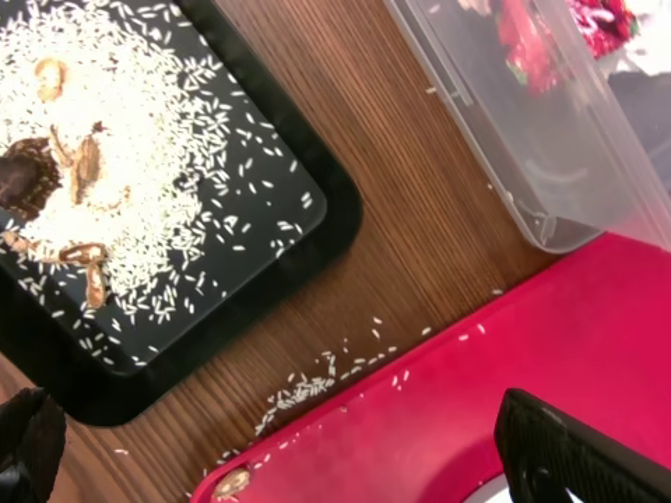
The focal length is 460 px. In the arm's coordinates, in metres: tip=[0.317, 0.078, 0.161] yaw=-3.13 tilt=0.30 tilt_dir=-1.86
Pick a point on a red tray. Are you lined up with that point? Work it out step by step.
Red tray: pixel (601, 337)
Going straight down, the gripper lands at: (251, 260)
Offset right in the picture ~ 0.229 m
Offset up in the picture ~ -0.053 m
Picture right, in the arm's axes = (cos(yaw), sin(yaw)) = (cos(-3.13), sin(-3.13)) = (-1.000, -0.012)
Picture up, in the arm's axes = (-sin(yaw), cos(yaw)) = (0.012, -1.000)
Move = offset right * picture right + offset up * picture up = 0.229 * (-1.000, -0.012) + (-0.053) * (0.012, -1.000) = (-0.230, 0.050) m
Target = tip + move = (0.317, 0.078) + (-0.230, 0.050) = (0.087, 0.128) m
Distance to move = sqrt((-0.230)**2 + 0.050**2) = 0.235 m
Lined up (within 0.02 m)? 0.235 >= 0.02, so no
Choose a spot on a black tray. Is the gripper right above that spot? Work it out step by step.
Black tray: pixel (104, 393)
Going straight down, the gripper lands at: (251, 260)
Offset right in the picture ~ -0.084 m
Offset up in the picture ~ -0.075 m
Picture right, in the arm's axes = (cos(yaw), sin(yaw)) = (cos(-3.13), sin(-3.13)) = (-1.000, -0.012)
Picture up, in the arm's axes = (-sin(yaw), cos(yaw)) = (0.012, -1.000)
Move = offset right * picture right + offset up * picture up = -0.084 * (-1.000, -0.012) + (-0.075) * (0.012, -1.000) = (0.083, 0.076) m
Target = tip + move = (0.317, 0.078) + (0.083, 0.076) = (0.400, 0.154) m
Distance to move = sqrt(0.083**2 + 0.076**2) = 0.113 m
Lined up (within 0.02 m)? 0.113 >= 0.02, so no
